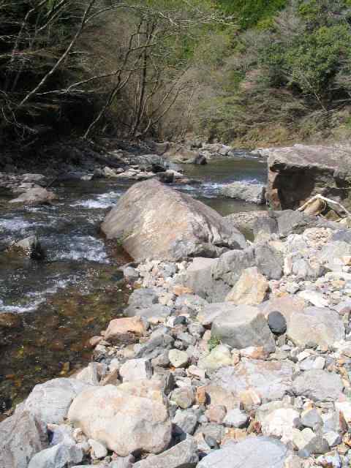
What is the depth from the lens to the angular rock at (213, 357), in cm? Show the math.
Edges: (197, 365), (231, 353)
Actual size parallel to the image plane ≈ 27.7 cm
Size in the image = √((231 − 197)² + (365 − 353)²) = 36 px
Focal length ≈ 430 px
Distance from the camera = focal length × actual size / size in the image = 430 × 27.7 / 36 = 330.9 cm
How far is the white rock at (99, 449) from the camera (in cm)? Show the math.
Edges: (94, 439), (94, 459)
Actual size parallel to the image plane ≈ 10.7 cm
Size in the image = 459 − 439 = 20 px
Distance from the camera = focal length × actual size / size in the image = 430 × 10.7 / 20 = 230.1 cm
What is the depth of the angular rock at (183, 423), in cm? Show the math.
Edges: (171, 421), (197, 421)
Actual size parallel to the image plane ≈ 15.5 cm
Size in the image = 197 − 171 = 26 px
Distance from the camera = focal length × actual size / size in the image = 430 × 15.5 / 26 = 256.3 cm
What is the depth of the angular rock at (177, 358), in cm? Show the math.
Edges: (168, 358), (189, 358)
Actual size parallel to the image plane ≈ 16.4 cm
Size in the image = 189 − 168 = 21 px
Distance from the camera = focal length × actual size / size in the image = 430 × 16.4 / 21 = 335.8 cm
